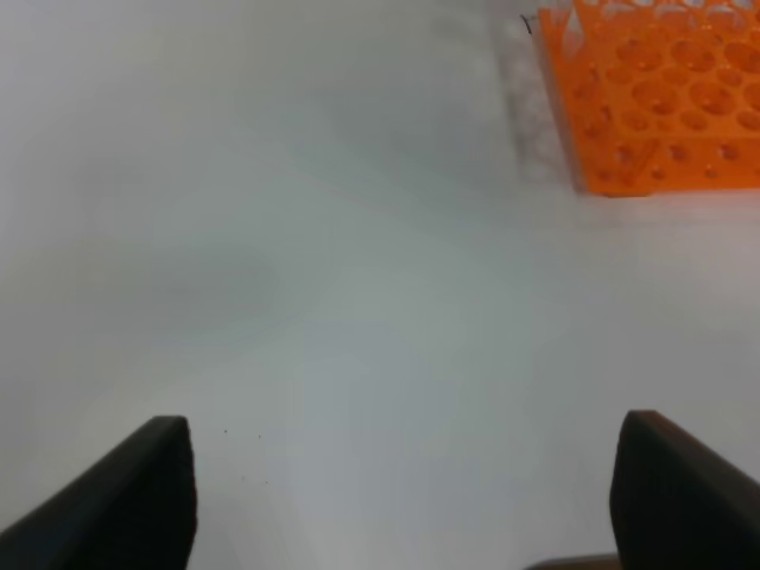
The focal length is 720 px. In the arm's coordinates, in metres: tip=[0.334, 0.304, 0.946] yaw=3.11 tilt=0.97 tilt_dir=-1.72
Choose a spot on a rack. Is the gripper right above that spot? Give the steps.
Rack: at (653, 96)
Where the gripper would land: below the image
Error right in the image ≈ 0.181 m
Error up in the image ≈ 0.277 m
Image right, in the arm's axes = (cos(yaw), sin(yaw)) = (cos(3.11), sin(3.11)) = (-1.000, 0.032)
Image up, in the arm's axes = (-sin(yaw), cos(yaw)) = (-0.032, -1.000)
Move = error right * image right + error up * image up = 0.181 * (-1.000, 0.032) + 0.277 * (-0.032, -1.000) = (-0.190, -0.271) m
New position = tip + move = (0.334, 0.304) + (-0.190, -0.271) = (0.144, 0.033) m
Length of the move = sqrt((-0.190)^2 + (-0.271)^2) = 0.331 m
Lined up (within 0.02 m)? 0.331 >= 0.02, so no
